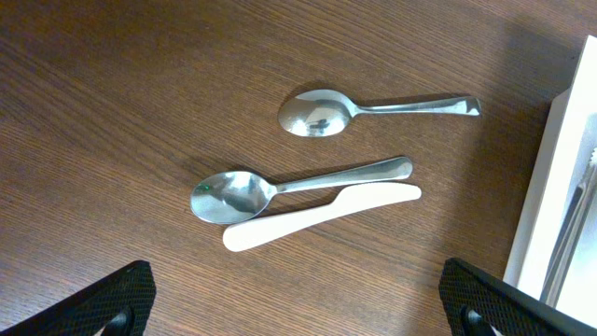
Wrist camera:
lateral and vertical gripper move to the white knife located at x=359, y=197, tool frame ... 2.1 inches right, 2.6 inches down
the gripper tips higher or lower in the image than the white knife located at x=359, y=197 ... lower
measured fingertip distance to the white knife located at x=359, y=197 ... 7.0 inches
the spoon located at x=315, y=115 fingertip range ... 7.4 inches
